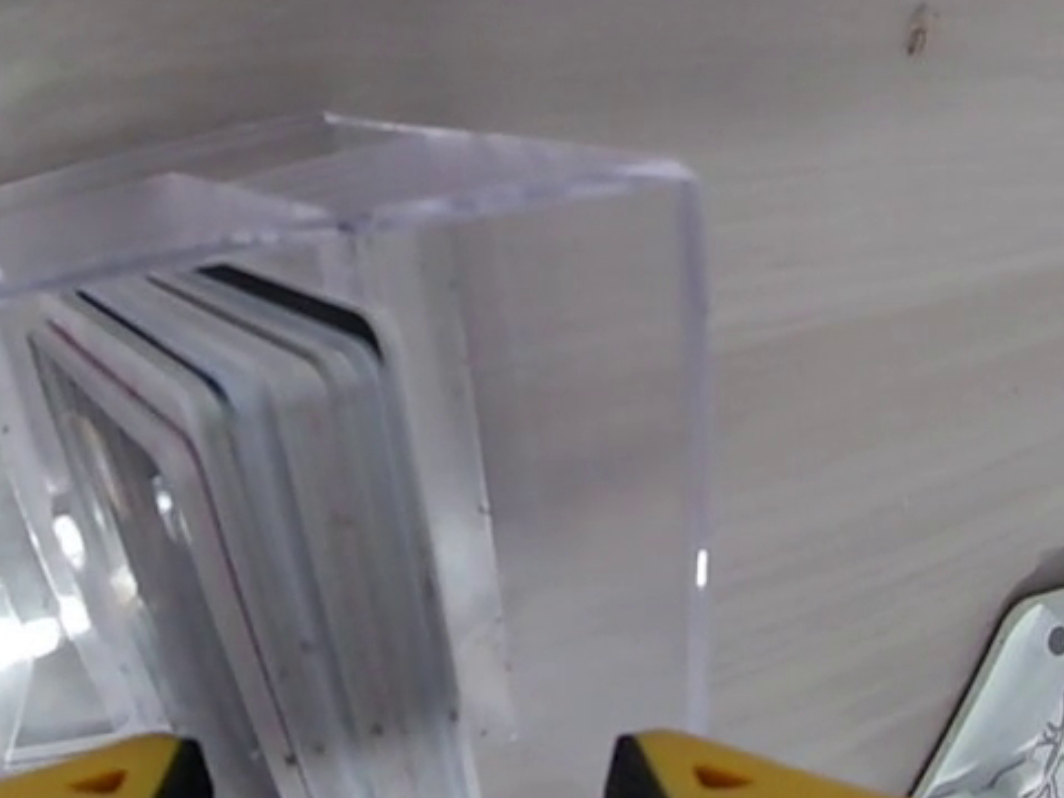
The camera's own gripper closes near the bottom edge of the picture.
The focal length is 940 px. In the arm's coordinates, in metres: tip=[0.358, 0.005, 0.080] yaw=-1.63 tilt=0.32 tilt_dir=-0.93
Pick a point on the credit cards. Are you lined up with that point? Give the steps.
Credit cards: at (298, 523)
Where the gripper would land: (442, 770)
Error right in the picture ≈ -0.013 m
Error up in the picture ≈ 0.033 m
Picture right, in the arm's axes = (cos(yaw), sin(yaw)) = (cos(-1.63), sin(-1.63)) = (-0.059, -0.998)
Picture up, in the arm's axes = (-sin(yaw), cos(yaw)) = (0.998, -0.059)
Move = error right · picture right + error up · picture up = -0.013 · (-0.059, -0.998) + 0.033 · (0.998, -0.059) = (0.034, 0.011) m
Goal = tip + move = (0.358, 0.005) + (0.034, 0.011) = (0.392, 0.016) m
Length of the move = √(0.034² + 0.011²) = 0.036 m
Lined up (within 0.02 m)? 0.036 ≥ 0.02, so no
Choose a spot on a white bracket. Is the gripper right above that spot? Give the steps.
White bracket: at (1020, 703)
Where the gripper would land: (442, 770)
Error right in the picture ≈ 0.211 m
Error up in the picture ≈ -0.110 m, after correcting for the viewing angle (in raw pixels, the point is above the landing spot)
Picture right, in the arm's axes = (cos(yaw), sin(yaw)) = (cos(-1.63), sin(-1.63)) = (-0.059, -0.998)
Picture up, in the arm's axes = (-sin(yaw), cos(yaw)) = (0.998, -0.059)
Move = error right · picture right + error up · picture up = 0.211 · (-0.059, -0.998) + (-0.110) · (0.998, -0.059) = (-0.122, -0.204) m
Goal = tip + move = (0.358, 0.005) + (-0.122, -0.204) = (0.236, -0.199) m
Length of the move = √((-0.122)² + (-0.204)²) = 0.238 m
Lined up (within 0.02 m)? 0.238 ≥ 0.02, so no
